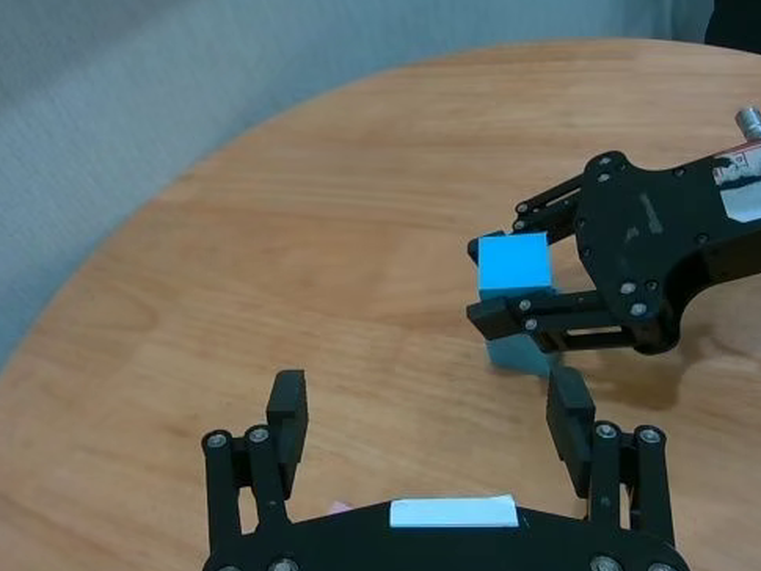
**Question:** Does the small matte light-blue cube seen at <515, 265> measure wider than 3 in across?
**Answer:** no

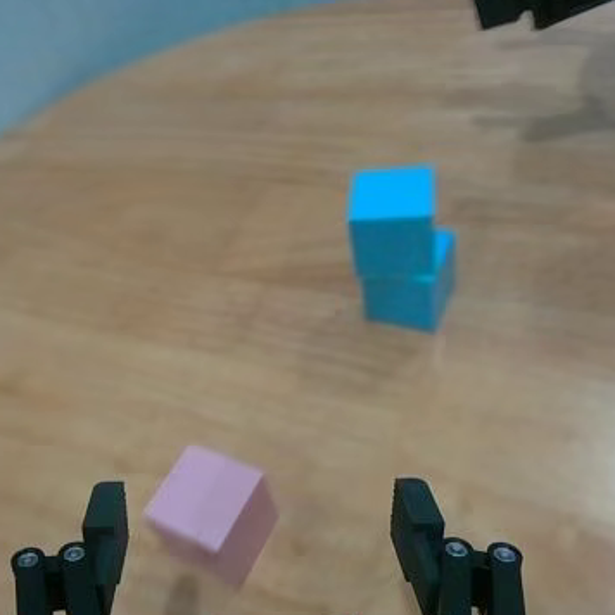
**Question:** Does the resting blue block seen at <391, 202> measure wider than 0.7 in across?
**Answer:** yes

